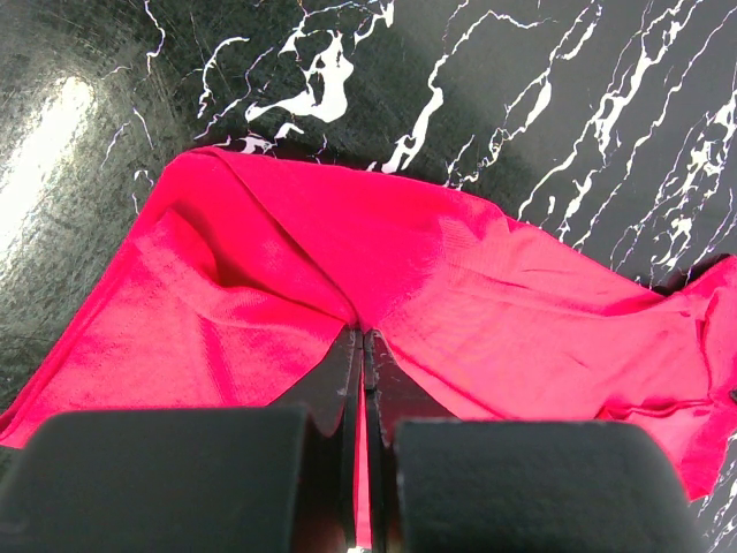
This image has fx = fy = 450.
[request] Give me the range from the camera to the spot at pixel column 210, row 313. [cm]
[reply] Approx. 21 cm
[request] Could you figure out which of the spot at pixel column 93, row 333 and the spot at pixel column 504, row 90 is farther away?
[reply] The spot at pixel column 504, row 90
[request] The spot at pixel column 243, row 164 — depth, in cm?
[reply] Approx. 20 cm
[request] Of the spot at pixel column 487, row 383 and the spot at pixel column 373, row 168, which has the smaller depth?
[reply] The spot at pixel column 373, row 168
